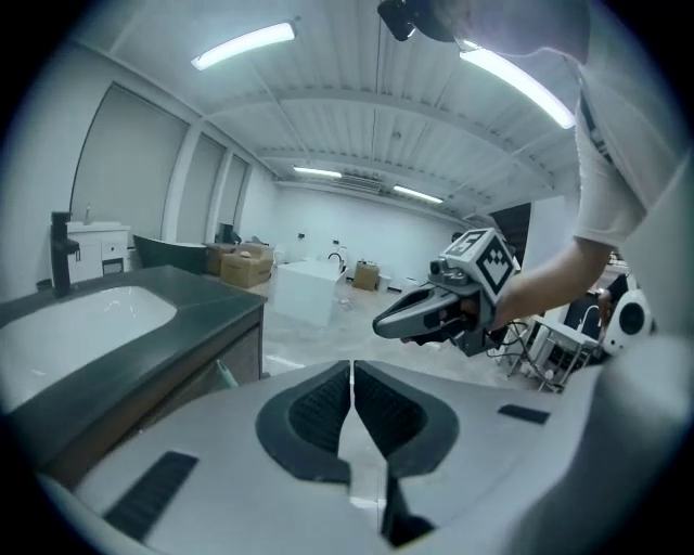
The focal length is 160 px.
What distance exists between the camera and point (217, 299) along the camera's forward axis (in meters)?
0.34

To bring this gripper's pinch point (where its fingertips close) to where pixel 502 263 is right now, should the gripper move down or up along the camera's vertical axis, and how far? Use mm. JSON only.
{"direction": "up", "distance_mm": 70}

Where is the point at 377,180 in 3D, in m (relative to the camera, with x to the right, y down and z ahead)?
(0.672, -2.478, 3.728)

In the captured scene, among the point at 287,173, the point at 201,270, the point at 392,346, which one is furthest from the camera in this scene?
the point at 287,173

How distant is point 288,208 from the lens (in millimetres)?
4587

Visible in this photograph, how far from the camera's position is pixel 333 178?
156.44 inches

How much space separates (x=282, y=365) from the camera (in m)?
1.09

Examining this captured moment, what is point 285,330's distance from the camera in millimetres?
1568

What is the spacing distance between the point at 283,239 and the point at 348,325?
385.8 centimetres

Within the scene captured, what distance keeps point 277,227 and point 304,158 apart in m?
2.33

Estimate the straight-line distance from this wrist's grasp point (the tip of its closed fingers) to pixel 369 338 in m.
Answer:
1.85

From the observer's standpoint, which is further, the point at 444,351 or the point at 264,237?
the point at 264,237

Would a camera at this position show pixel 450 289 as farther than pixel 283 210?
No

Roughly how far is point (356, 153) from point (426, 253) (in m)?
3.24

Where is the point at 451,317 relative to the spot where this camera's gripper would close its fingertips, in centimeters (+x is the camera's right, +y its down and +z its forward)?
(10.9, -0.8, 6.1)

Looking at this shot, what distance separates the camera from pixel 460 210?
3.89 metres

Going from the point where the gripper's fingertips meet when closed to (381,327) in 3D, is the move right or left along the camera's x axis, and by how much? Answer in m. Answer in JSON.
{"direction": "right", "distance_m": 0.026}

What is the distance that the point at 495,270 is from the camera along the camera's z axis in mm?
145

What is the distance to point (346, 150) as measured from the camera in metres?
2.77

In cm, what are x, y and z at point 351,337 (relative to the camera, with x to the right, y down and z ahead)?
(0.8, 66.3, 177.1)

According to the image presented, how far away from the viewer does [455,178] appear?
8.752 feet

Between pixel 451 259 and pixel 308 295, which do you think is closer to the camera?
pixel 451 259

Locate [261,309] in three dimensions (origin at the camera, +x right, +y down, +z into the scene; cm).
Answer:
(-24.6, 8.5, 41.5)

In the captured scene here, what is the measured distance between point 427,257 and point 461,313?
16.064 ft

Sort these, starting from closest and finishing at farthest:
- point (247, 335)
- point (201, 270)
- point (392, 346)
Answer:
1. point (247, 335)
2. point (392, 346)
3. point (201, 270)

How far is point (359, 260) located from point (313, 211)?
6.507ft

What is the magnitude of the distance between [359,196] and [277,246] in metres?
2.90
